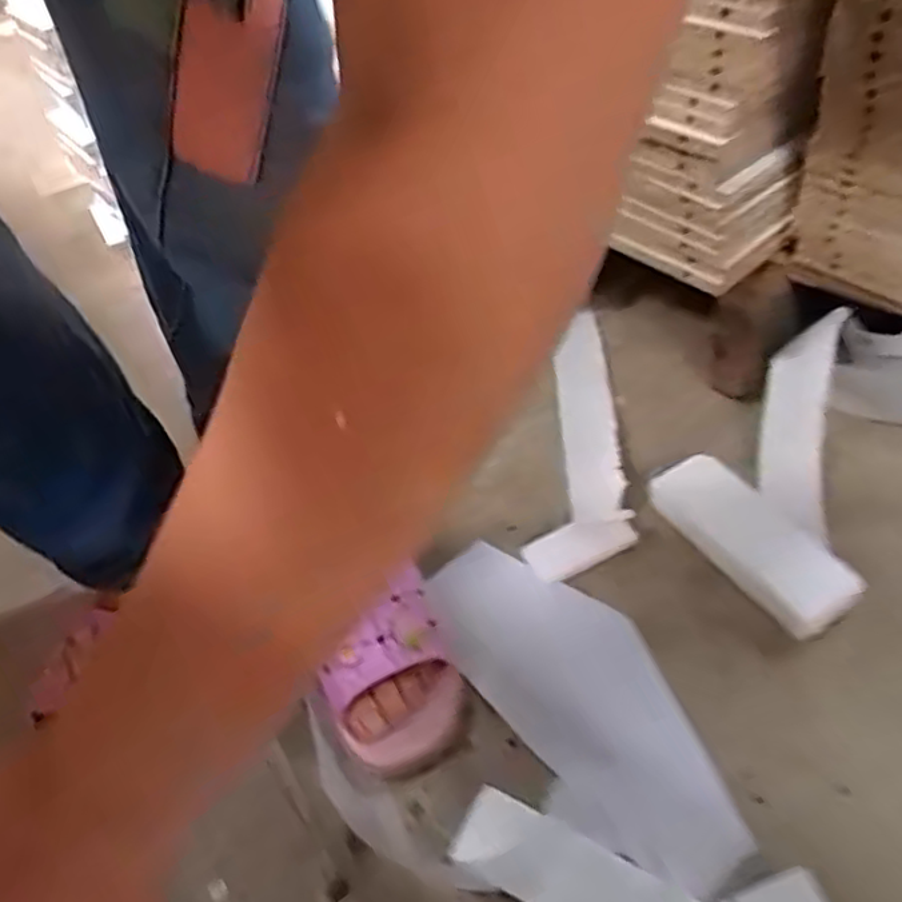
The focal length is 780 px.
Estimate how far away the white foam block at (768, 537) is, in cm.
63.2
